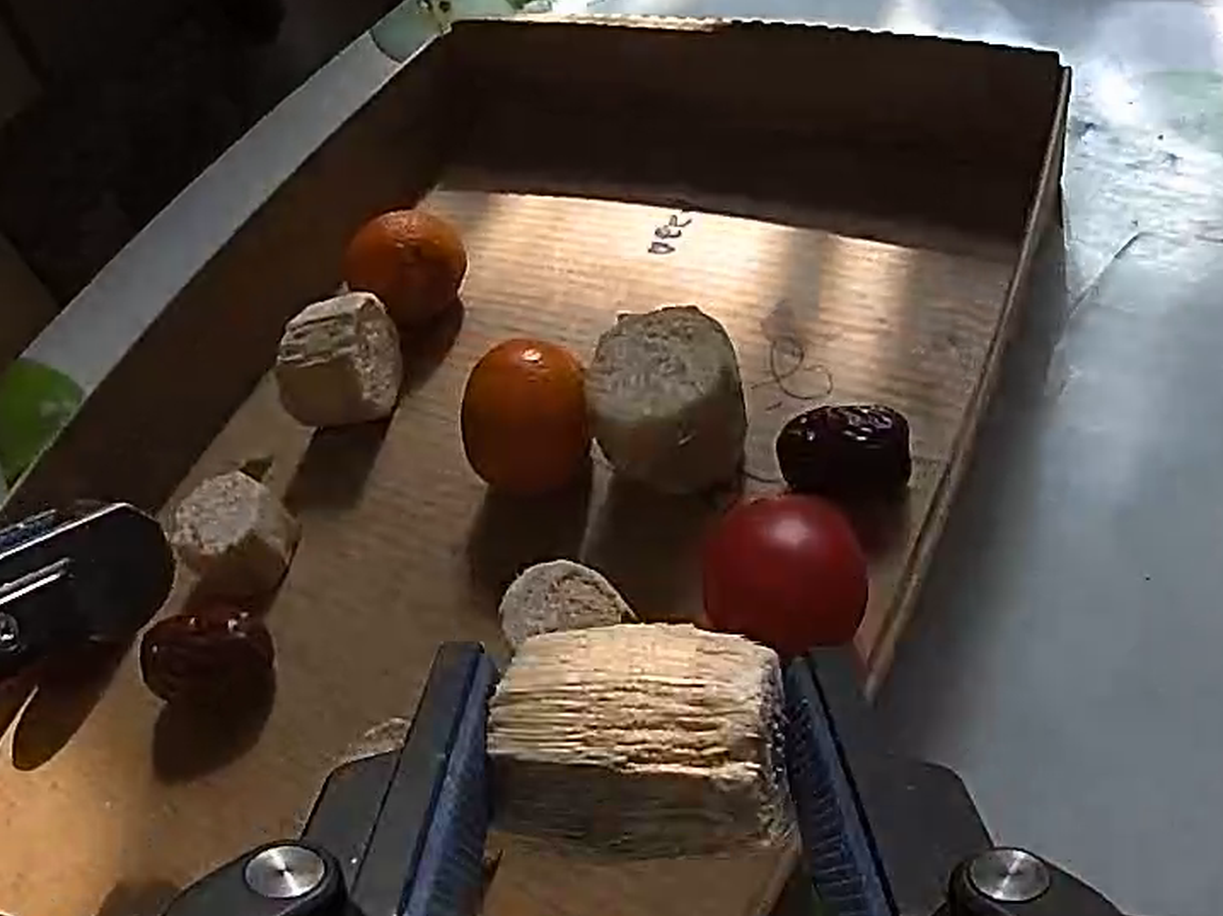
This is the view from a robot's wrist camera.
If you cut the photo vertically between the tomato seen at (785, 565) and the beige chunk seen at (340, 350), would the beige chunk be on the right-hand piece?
No.
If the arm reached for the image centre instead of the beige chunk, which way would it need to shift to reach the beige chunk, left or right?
Left.
